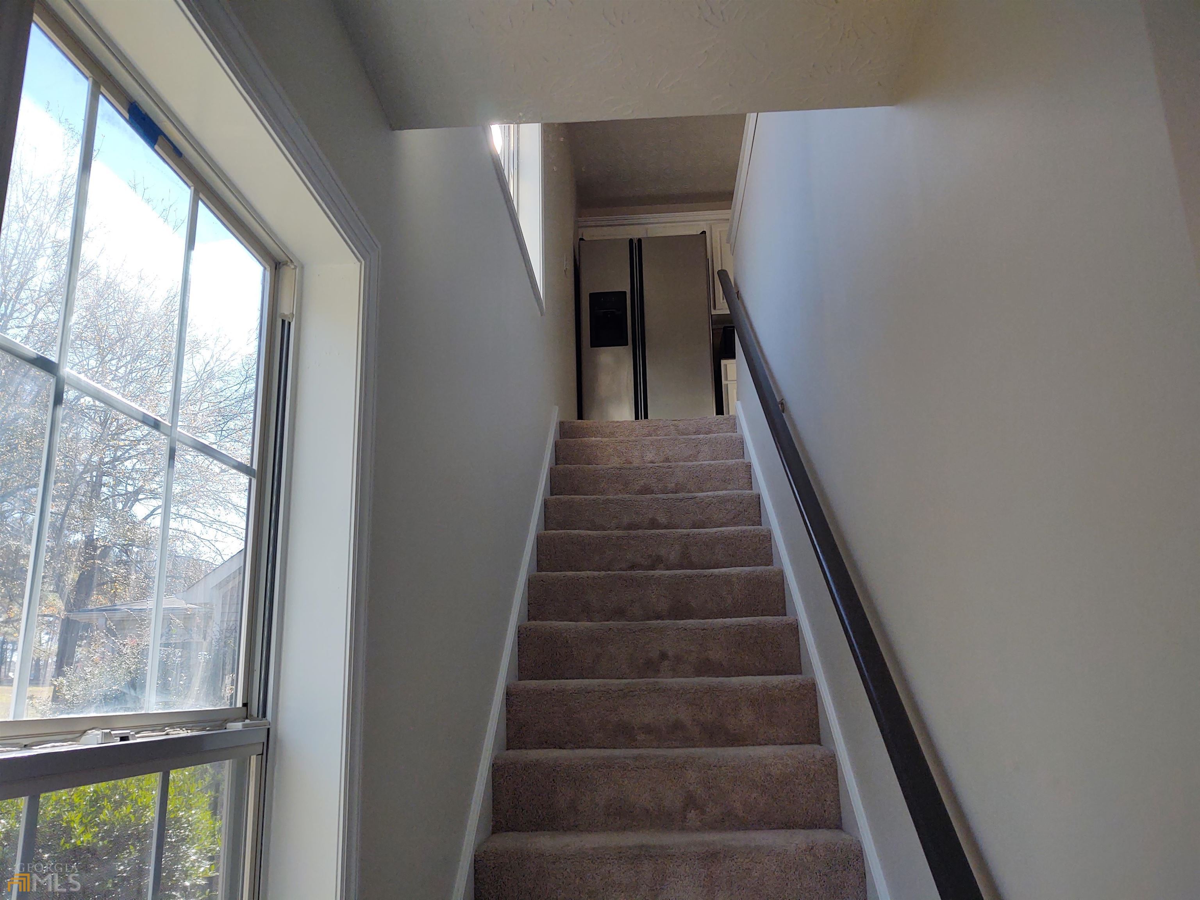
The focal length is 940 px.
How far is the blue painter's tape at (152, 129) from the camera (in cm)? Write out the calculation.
Endpoints: (130, 102), (181, 158)
Real size ~ 9.6 cm
Size in the image = sqrt((181 - 130)**2 + (158 - 102)**2) = 76 px
Depth = focal length * real size / size in the image = 940 * 9.6 / 76 = 118.7 cm
